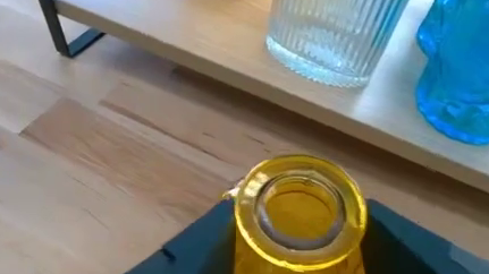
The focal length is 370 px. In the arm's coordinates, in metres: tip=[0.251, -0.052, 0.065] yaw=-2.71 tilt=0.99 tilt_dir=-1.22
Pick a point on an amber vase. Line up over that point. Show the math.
Amber vase: pixel (301, 248)
Spot straight below the gripper: (297, 218)
Error right in the image ≈ -0.002 m
Error up in the image ≈ -0.013 m
Image right, in the arm's axes = (cos(yaw), sin(yaw)) = (cos(-2.71), sin(-2.71)) = (-0.908, -0.418)
Image up, in the arm's axes = (-sin(yaw), cos(yaw)) = (0.418, -0.908)
Move = error right × image right + error up × image up = -0.002 × (-0.908, -0.418) + (-0.013) × (0.418, -0.908) = (-0.004, 0.013) m
Target = tip + move = (0.251, -0.052) + (-0.004, 0.013) = (0.247, -0.039) m
Length of the move = √((-0.004)² + 0.013²) = 0.014 m
Already lined up (within 0.02 m)? 0.014 < 0.02, so yes
